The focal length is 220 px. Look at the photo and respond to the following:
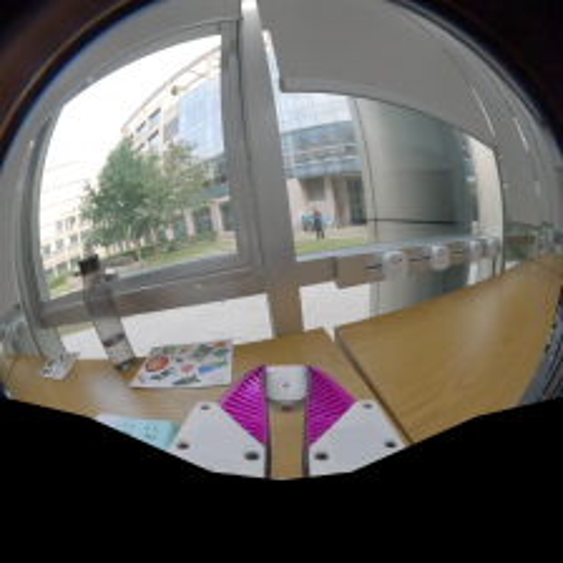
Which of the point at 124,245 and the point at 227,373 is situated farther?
the point at 124,245

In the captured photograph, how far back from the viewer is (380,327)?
42.4 cm

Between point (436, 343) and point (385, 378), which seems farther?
point (436, 343)

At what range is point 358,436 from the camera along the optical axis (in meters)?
0.070

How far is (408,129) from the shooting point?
72.8 centimetres

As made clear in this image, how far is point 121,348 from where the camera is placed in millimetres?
360

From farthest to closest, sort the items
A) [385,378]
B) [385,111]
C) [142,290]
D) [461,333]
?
[385,111]
[142,290]
[461,333]
[385,378]

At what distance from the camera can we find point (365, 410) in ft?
0.284

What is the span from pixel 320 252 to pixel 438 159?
2.824 feet

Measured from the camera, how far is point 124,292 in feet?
1.417

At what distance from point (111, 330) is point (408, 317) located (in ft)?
2.130

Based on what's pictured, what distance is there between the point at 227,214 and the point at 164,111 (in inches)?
14.00

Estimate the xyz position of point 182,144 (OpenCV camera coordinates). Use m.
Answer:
(-0.241, -0.329, 0.413)

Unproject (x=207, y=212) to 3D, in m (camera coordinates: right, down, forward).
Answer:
(-0.173, -0.159, 0.474)

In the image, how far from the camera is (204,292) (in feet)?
1.528

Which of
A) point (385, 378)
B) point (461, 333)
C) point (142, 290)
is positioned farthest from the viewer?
point (142, 290)

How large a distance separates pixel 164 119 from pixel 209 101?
4.94 inches

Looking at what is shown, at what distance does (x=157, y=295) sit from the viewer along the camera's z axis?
17.54 inches

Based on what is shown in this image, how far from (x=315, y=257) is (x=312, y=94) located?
1.846 feet

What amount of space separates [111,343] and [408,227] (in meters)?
1.259

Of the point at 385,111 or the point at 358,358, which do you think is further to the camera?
the point at 385,111

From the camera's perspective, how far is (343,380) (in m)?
0.307

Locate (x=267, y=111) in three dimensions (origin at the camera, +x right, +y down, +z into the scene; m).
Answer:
(-0.028, -0.329, 0.333)
